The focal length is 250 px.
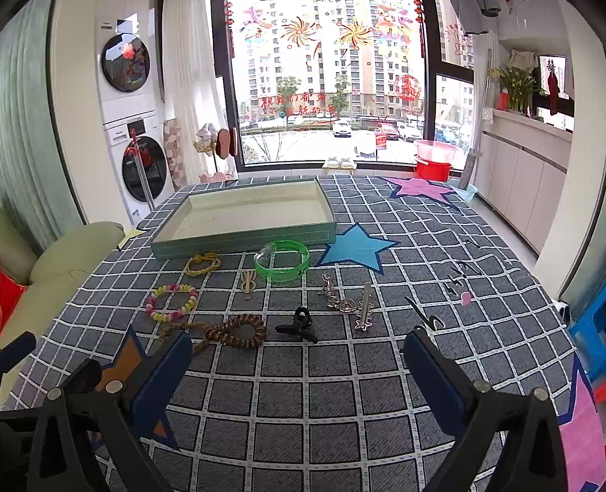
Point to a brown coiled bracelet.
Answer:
[238, 330]

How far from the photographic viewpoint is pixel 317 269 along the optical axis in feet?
1.061

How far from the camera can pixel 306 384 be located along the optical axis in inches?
7.48

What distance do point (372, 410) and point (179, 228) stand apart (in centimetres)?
44.3

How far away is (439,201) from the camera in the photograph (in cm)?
49.8

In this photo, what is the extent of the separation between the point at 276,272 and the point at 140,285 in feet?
0.686

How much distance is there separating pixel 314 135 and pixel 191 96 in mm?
1143

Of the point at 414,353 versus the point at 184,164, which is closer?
the point at 414,353

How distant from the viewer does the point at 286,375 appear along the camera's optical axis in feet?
0.651

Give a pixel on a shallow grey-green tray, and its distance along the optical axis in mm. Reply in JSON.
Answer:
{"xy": [242, 240], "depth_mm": 353}

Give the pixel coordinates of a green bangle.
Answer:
(282, 260)

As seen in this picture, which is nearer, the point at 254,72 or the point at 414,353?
the point at 414,353

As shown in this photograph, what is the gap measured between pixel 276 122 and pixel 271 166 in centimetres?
41.6

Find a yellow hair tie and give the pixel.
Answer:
(202, 263)

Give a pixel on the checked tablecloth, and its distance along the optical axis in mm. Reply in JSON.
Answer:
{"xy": [324, 391], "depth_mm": 184}

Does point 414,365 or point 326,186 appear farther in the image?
point 326,186

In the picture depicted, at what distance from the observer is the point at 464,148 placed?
1.869m

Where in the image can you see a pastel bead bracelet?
[172, 302]

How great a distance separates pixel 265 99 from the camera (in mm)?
1924

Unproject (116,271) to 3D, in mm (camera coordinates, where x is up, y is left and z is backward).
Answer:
(-39, 320, -341)

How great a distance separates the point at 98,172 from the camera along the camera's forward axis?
2.779 ft

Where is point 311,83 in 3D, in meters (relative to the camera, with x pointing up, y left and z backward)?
(1.386, -0.083, -1.816)

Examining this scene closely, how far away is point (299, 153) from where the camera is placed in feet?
7.191
